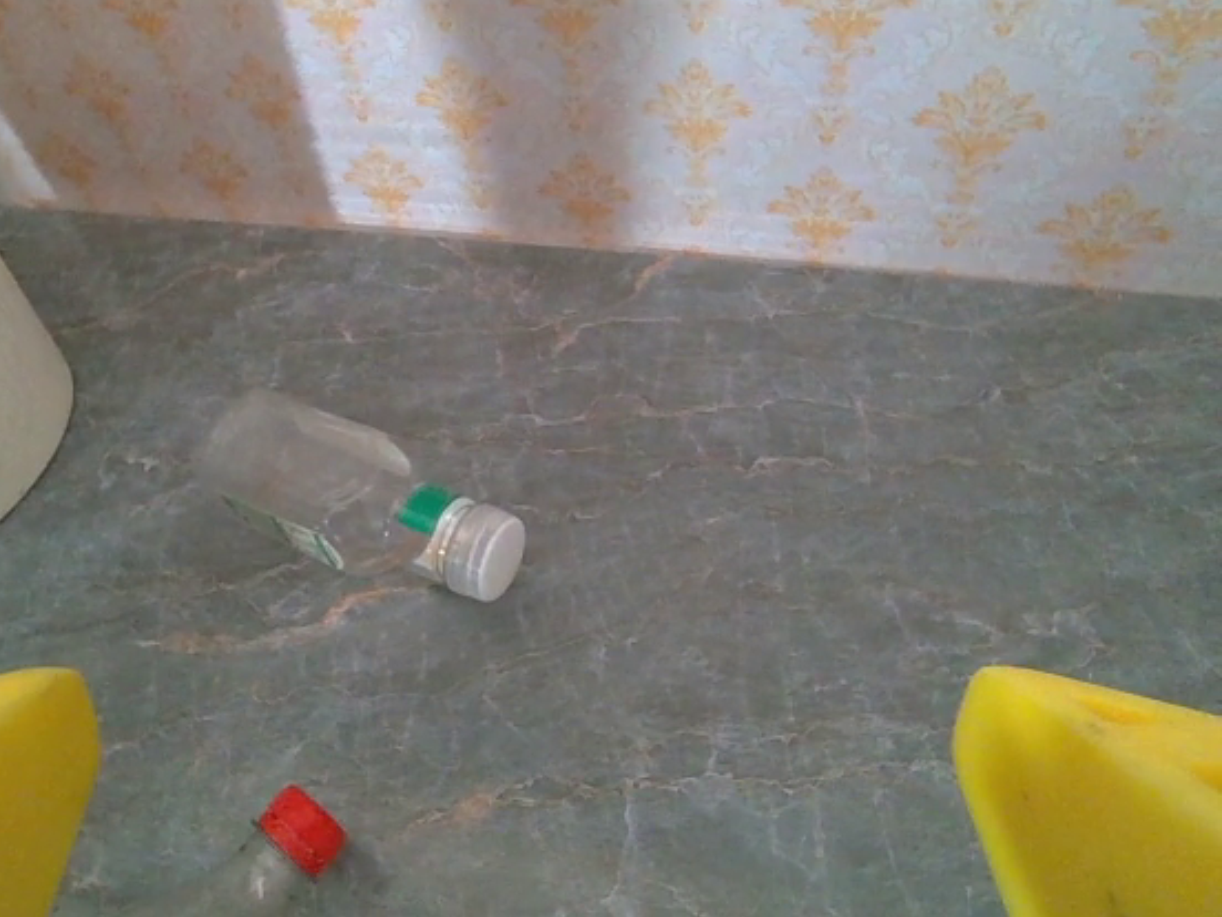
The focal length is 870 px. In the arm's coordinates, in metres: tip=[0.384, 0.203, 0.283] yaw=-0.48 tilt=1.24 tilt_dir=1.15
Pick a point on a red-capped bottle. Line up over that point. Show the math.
Red-capped bottle: pixel (293, 845)
Where the gripper would land: below the picture
Gap right in the picture: about -0.119 m
Gap up in the picture: about 0.055 m
Picture right, in the arm's axes = (cos(yaw), sin(yaw)) = (cos(-0.48), sin(-0.48)) = (0.887, -0.462)
Picture up, in the arm's axes = (-sin(yaw), cos(yaw)) = (0.462, 0.887)
Move = gap right * picture right + gap up * picture up = -0.119 * (0.887, -0.462) + 0.055 * (0.462, 0.887) = (-0.080, 0.104) m
New position = tip + move = (0.384, 0.203) + (-0.080, 0.104) = (0.304, 0.307) m
Distance to move = sqrt((-0.080)^2 + 0.104^2) = 0.131 m
Lined up before the move (within 0.02 m)? 0.131 >= 0.02, so no
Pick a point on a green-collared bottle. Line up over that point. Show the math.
Green-collared bottle: pixel (359, 490)
Where the gripper would land: below the picture
Gap right in the picture: about -0.108 m
Gap up in the picture: about 0.195 m
Picture right, in the arm's axes = (cos(yaw), sin(yaw)) = (cos(-0.48), sin(-0.48)) = (0.887, -0.462)
Picture up, in the arm's axes = (-sin(yaw), cos(yaw)) = (0.462, 0.887)
Move = gap right * picture right + gap up * picture up = -0.108 * (0.887, -0.462) + 0.195 * (0.462, 0.887) = (-0.006, 0.223) m
New position = tip + move = (0.384, 0.203) + (-0.006, 0.223) = (0.378, 0.426) m
Distance to move = sqrt((-0.006)^2 + 0.223^2) = 0.223 m
Lined up before the move (within 0.02 m)? 0.223 >= 0.02, so no
